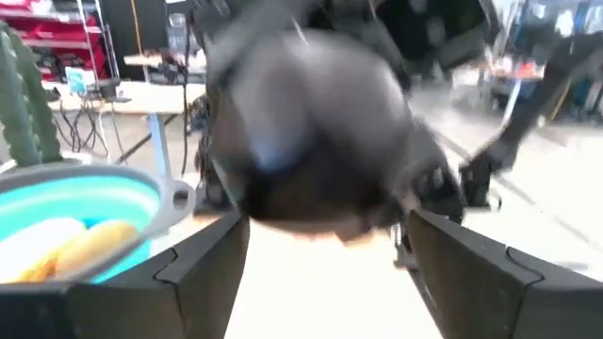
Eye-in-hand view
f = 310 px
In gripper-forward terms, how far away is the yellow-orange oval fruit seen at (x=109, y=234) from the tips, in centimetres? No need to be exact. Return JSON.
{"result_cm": 14}
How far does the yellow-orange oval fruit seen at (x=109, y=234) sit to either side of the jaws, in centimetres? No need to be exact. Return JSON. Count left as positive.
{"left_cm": 18}
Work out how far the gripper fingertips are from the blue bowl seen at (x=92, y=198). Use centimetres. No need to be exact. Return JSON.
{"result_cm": 31}
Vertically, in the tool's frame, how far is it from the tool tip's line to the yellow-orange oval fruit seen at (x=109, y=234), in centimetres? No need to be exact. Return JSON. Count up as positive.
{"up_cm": -9}
